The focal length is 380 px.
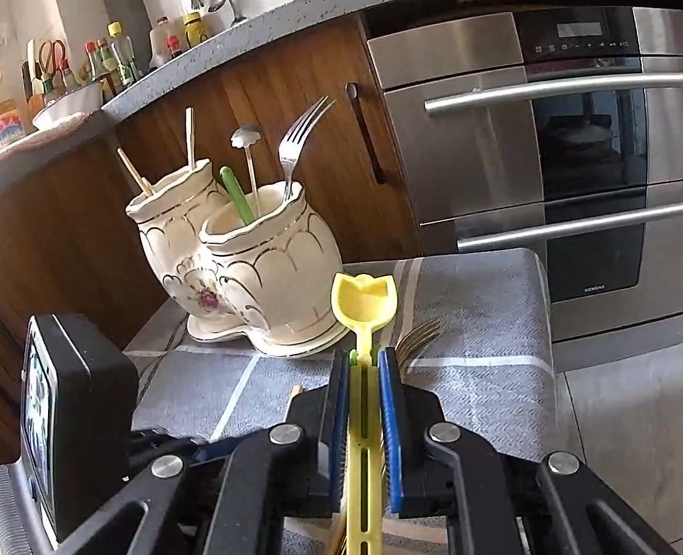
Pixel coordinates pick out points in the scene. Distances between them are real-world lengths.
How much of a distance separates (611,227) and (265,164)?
1.793 ft

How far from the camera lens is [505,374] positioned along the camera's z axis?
0.214m

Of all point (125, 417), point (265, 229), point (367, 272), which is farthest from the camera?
point (367, 272)

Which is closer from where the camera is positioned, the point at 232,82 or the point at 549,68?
the point at 549,68

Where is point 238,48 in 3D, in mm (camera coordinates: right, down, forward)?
(-145, -310, 436)

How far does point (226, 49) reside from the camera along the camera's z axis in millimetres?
438

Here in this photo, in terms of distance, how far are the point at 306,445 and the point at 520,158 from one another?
1.724ft

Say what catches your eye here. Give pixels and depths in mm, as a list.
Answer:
- steel oven (580,161): 462 mm
- yellow-green spoon (363,297): 147 mm

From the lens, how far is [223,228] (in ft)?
0.911

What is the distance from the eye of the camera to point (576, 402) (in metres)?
0.653

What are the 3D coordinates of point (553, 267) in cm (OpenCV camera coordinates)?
(36.0, -1.7, 57.3)

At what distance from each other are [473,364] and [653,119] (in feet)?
1.648

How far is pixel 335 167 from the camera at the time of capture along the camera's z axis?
547 millimetres

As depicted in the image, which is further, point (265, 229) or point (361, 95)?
point (361, 95)

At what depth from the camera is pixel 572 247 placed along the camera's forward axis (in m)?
0.543

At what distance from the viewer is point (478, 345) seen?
0.242 m

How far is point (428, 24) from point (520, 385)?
44.4 centimetres

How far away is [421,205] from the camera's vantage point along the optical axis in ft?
1.833
